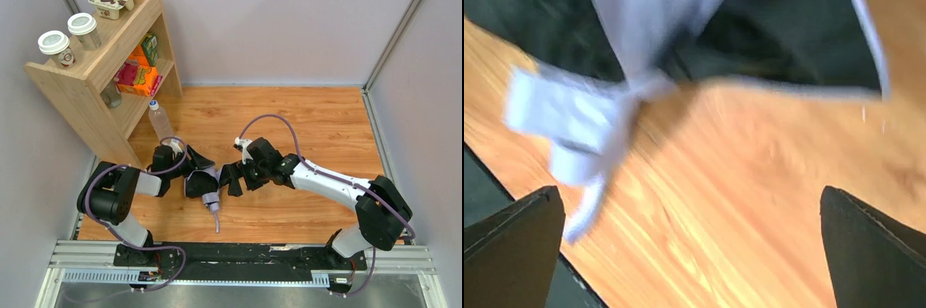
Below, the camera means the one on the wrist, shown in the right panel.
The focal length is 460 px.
### Depth to the flat pale strap at (563, 118), please.
A: 7.6 centimetres B: 25.9 centimetres C: 14.1 centimetres D: 47.7 centimetres
B

### Where's the flat pale strap at (563, 118) relative to the claw, left or right?
A: left B: right
A

